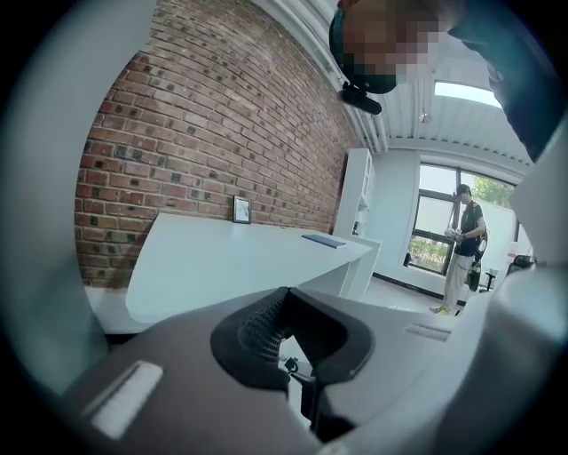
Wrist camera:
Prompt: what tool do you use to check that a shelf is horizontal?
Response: A spirit level

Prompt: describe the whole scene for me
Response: A bright room with a brick wall on the left and a white desk in front of it, holding a small framed item and a flat blue object. A person with something dark strapped to their head leans in at the top, and another person in a cap stands near the windows on the right. Black gripper jaws are in the foreground.

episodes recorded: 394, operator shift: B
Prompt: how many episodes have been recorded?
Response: 394 episodes have been recorded.

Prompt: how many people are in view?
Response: There are two people, one close up at the top and one standing by the window.

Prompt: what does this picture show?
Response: A fisheye gripper view of a bright room with a white desk against a brick wall and two people nearby.

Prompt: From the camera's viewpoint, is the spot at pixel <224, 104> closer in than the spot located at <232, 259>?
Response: no

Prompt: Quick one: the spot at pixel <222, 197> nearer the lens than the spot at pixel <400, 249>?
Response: yes

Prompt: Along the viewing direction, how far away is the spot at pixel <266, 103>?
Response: 27.2 in

